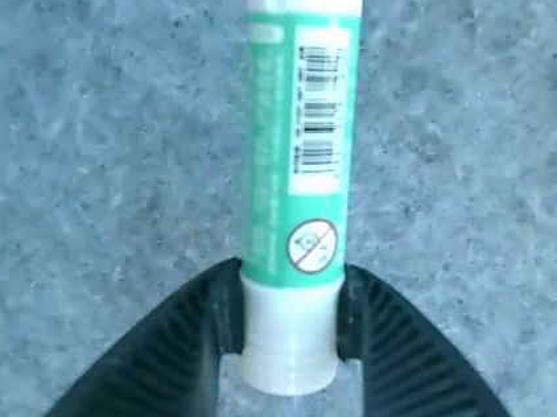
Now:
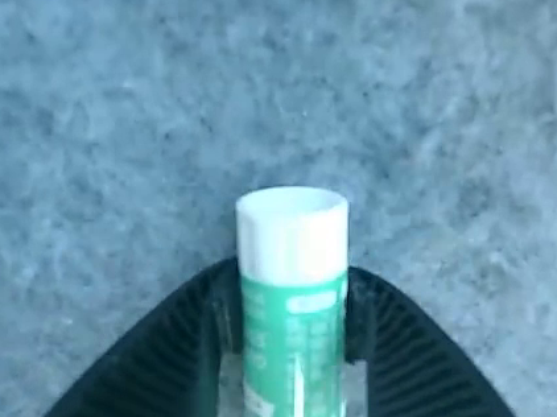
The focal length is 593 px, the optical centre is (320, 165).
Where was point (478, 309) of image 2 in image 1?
[419, 173]
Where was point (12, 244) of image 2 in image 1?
[45, 107]
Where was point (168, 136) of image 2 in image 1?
[177, 24]
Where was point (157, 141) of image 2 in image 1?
[168, 26]
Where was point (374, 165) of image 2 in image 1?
hidden
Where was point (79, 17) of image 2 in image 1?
out of view
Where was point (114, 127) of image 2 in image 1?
[136, 15]
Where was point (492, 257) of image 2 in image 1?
[430, 130]
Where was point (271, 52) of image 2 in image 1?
out of view
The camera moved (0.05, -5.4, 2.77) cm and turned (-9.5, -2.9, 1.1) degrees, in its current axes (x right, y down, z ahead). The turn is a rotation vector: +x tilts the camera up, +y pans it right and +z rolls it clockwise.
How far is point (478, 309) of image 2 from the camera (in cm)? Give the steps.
Match in image 1: (419, 173)
Lens distortion: small
Corrected for the turn = (419, 173) rotated by (9.5, 2.9, -1.1) degrees = (451, 71)
Disparity in y = 71 − 309 = -238 px
Pixels from centre = 71 − 165 = -94 px
Depth = (focal length × move down − pixels from centre × move ahead) ÷ disparity = (593 × (-5.4) − (-94) × 2.77) ÷ (-238) = (-3202.2 − (-260.38)) ÷ (-238) = -2941.82 ÷ (-238) = 12.4 cm
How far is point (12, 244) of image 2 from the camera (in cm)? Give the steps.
Match in image 1: (45, 107)
Lens distortion: small
Corrected for the turn = (45, 107) rotated by (9.5, 2.9, -1.1) degrees = (71, 13)
Disparity in y = 13 − 244 = -231 px
Pixels from centre = 13 − 165 = -152 px
Depth = (focal length × move down − pixels from centre × move ahead) ÷ disparity = (593 × (-5.4) − (-152) × 2.77) ÷ (-231) = (-3202.2 − (-421.04)) ÷ (-231) = -2781.16 ÷ (-231) = 12.0 cm
